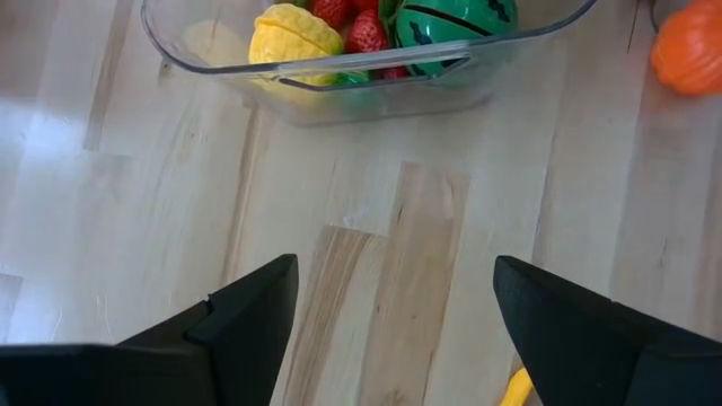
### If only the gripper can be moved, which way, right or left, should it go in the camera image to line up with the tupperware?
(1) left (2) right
(1)

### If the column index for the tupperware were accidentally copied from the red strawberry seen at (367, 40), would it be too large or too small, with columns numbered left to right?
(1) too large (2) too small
(1)

